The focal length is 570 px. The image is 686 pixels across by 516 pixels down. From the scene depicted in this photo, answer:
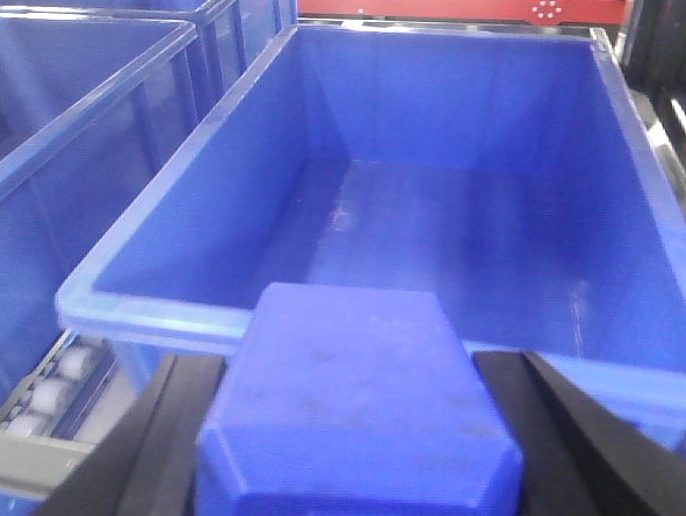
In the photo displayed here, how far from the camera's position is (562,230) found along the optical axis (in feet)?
2.012

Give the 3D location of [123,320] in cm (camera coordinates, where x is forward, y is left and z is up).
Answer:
(30.4, 11.5, -3.3)

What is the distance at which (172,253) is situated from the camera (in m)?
0.414

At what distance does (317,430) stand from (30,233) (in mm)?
471

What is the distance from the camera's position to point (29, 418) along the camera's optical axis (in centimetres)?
46.6

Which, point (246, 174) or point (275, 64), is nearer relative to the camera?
point (246, 174)

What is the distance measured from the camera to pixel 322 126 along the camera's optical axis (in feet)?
2.365

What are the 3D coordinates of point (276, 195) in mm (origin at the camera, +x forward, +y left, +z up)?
(626, 73, 69)

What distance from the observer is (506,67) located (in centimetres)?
63.5

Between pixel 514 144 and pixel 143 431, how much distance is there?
66.7cm

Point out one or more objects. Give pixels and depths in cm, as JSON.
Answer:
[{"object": "blue bin", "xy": [466, 209], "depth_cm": 65.2}]

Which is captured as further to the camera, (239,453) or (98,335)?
(98,335)

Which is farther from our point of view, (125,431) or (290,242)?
(290,242)

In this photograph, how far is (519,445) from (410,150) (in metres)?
0.658

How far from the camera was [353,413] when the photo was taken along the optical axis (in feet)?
0.247

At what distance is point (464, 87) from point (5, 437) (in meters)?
0.555

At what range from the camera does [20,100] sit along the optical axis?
80.4cm

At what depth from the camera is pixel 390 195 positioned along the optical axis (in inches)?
26.67
